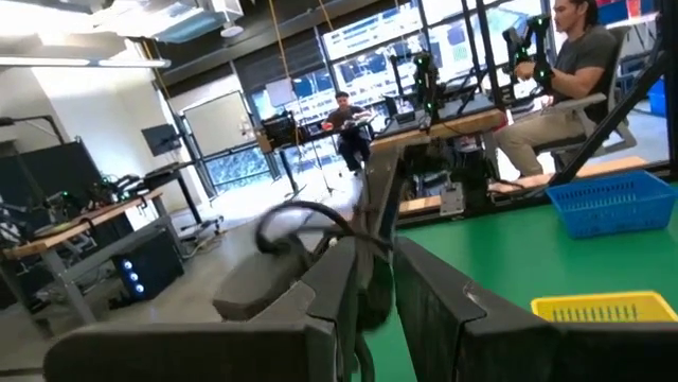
Question: Is the table located at <453, 127> nearer to the point the photo was taken from than the surface at <57, 177>?
[A] Yes
[B] No
Answer: A

Question: How far back from the lens is the surface at <557, 222>?
[A] 0.42 m
[B] 0.61 m
Answer: B

Question: I want to know how far the surface at <325, 362> is from the camera.
[A] 0.12 m
[B] 0.05 m
[C] 0.07 m
Answer: B

Question: Camera distance of the surface at <242, 114>?
[A] 4.64 m
[B] 2.13 m
Answer: A

Question: Tell which is farther away: the surface at <42, 223> or the surface at <87, 107>.
[A] the surface at <87, 107>
[B] the surface at <42, 223>
Answer: A

Question: What's the camera depth reading for the surface at <343, 127>?
[A] 7.86 m
[B] 5.42 m
[C] 3.74 m
Answer: C

Question: Work out how far the table located at <453, 127> is from the surface at <343, 127>.
[A] 1.94 m
[B] 0.97 m
[C] 3.88 m
[D] 0.49 m
Answer: A

